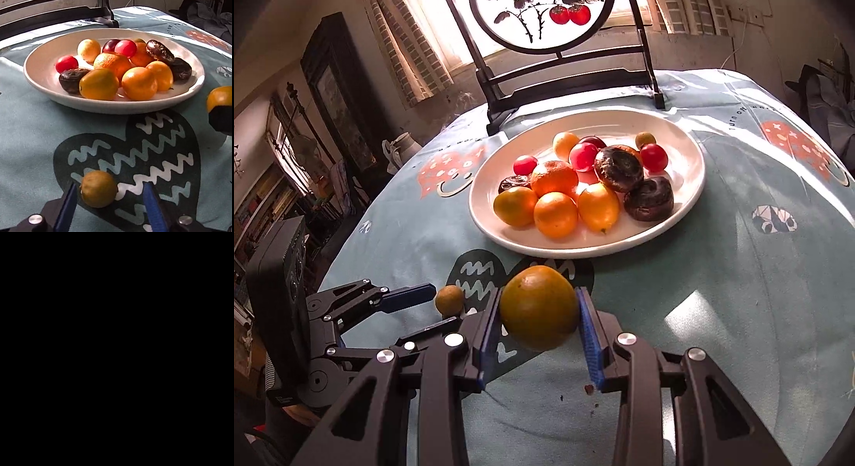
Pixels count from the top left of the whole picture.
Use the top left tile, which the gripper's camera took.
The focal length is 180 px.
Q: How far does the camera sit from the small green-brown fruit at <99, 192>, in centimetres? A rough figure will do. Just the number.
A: 12
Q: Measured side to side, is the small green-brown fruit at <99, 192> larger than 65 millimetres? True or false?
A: false
